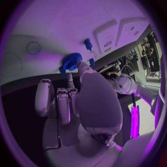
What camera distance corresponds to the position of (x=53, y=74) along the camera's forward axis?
16.3cm

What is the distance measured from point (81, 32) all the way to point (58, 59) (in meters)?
0.07

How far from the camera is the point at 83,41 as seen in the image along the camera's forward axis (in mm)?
85

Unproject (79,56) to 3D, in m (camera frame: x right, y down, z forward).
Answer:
(-0.008, -0.056, 0.114)

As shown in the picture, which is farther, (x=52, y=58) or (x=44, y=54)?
(x=52, y=58)

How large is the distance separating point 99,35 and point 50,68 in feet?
0.46

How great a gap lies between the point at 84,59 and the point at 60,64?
0.306ft

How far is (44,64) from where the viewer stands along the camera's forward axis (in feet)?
0.28

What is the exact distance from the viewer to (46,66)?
3.81 inches

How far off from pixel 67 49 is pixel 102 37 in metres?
0.08

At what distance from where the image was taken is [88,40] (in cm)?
8.1

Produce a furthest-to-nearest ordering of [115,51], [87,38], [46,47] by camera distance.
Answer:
[115,51]
[87,38]
[46,47]

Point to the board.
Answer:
[87,21]

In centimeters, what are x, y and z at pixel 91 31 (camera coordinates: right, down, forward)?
(1.7, -7.7, 6.5)

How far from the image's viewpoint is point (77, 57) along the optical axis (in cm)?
11.1

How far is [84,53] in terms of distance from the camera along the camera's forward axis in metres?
0.13

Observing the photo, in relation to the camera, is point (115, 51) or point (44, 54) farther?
point (115, 51)

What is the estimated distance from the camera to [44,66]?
3.56 inches

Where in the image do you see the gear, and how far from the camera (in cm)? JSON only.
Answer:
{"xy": [71, 62], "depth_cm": 11.9}
